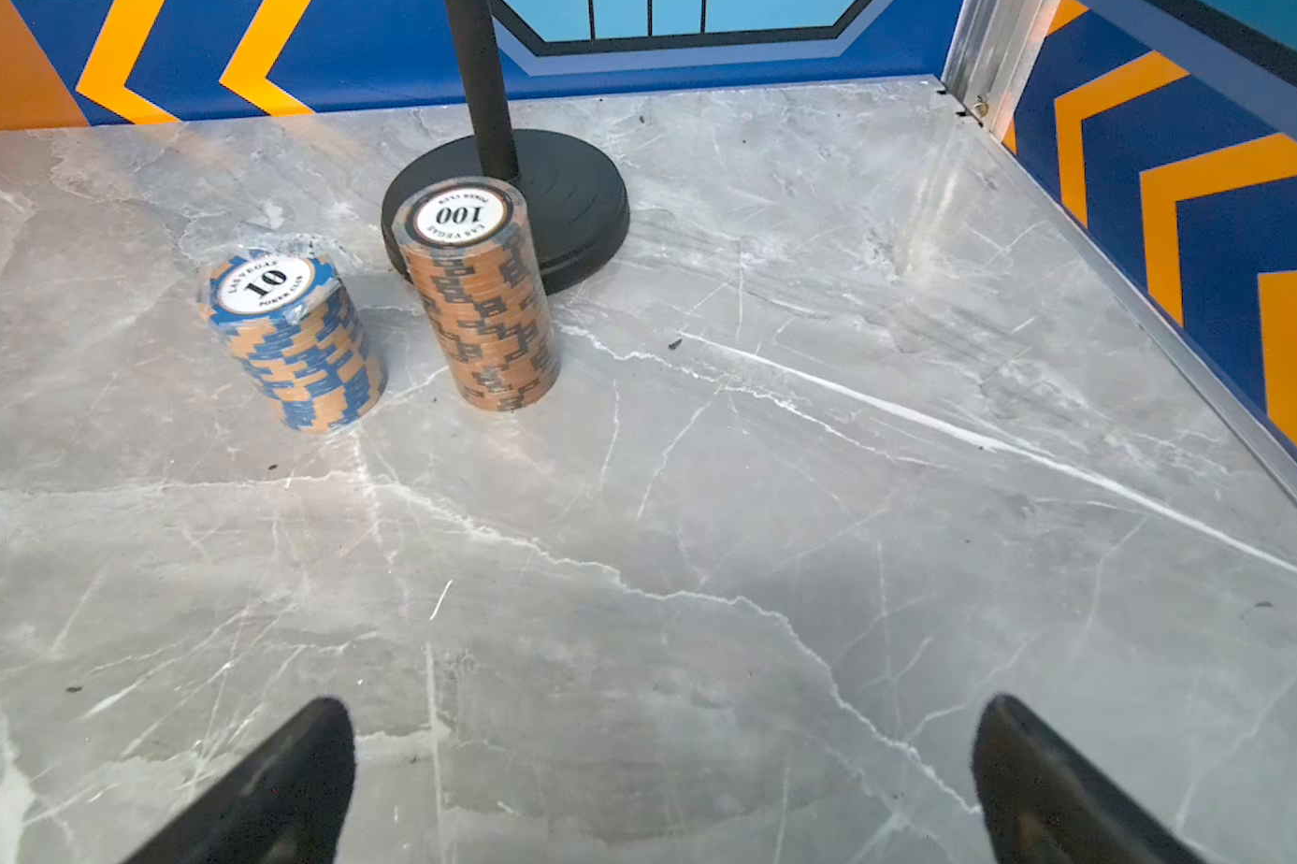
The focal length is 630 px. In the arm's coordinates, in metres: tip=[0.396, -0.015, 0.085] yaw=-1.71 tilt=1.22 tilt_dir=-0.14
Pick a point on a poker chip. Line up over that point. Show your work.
Poker chip: at (274, 302)
Going straight down, the gripper lands at: (654, 828)
Gap right in the image ≈ -0.115 m
Gap up in the image ≈ 0.117 m
Image right, in the arm's axes = (cos(yaw), sin(yaw)) = (cos(-1.71), sin(-1.71)) = (-0.139, -0.990)
Image up, in the arm's axes = (-sin(yaw), cos(yaw)) = (0.990, -0.139)
Move = gap right × image right + gap up × image up = -0.115 × (-0.139, -0.990) + 0.117 × (0.990, -0.139) = (0.132, 0.098) m
Goal = tip + move = (0.396, -0.015) + (0.132, 0.098) = (0.528, 0.083) m
Length of the move = √(0.132² + 0.098²) = 0.164 m
Lined up already (within 0.02 m)? 0.164 ≥ 0.02, so no
